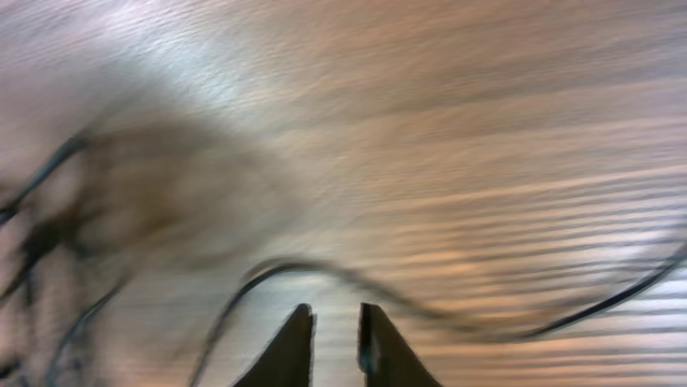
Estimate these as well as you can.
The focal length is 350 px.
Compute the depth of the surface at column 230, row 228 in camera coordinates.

Estimated at 6.7 inches.

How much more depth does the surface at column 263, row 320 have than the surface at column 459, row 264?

Around 1.3 inches, I think.

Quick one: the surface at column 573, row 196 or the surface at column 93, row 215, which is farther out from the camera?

That's the surface at column 93, row 215.

